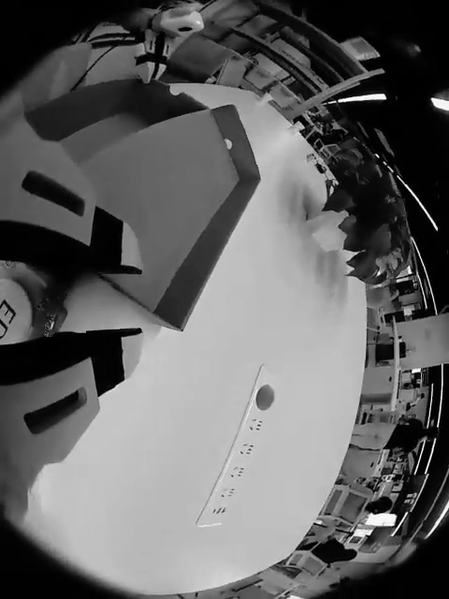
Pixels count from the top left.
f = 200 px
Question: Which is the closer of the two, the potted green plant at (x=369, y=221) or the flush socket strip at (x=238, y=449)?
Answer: flush socket strip

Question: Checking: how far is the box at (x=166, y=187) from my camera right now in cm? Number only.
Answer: 17.9

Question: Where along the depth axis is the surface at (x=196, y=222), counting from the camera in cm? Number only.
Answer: 23.1

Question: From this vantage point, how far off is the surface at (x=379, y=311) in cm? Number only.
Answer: 206.1

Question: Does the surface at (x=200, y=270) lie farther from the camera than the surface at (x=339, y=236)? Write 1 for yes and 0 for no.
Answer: 0

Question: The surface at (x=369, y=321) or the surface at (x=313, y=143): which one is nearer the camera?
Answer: surface at (x=369, y=321)

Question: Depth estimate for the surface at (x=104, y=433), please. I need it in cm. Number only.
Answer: 13.2

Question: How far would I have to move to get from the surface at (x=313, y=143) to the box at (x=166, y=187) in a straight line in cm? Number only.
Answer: 546.9

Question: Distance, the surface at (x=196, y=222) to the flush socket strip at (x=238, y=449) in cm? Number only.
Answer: 31.2

